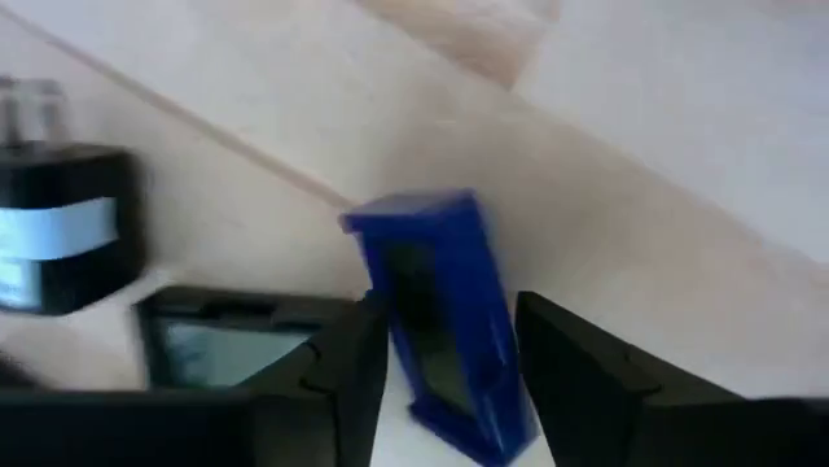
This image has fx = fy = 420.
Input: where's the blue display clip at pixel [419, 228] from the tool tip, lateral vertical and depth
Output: Left: 1.0 centimetres / up: 2.6 centimetres / back: 1.2 centimetres.
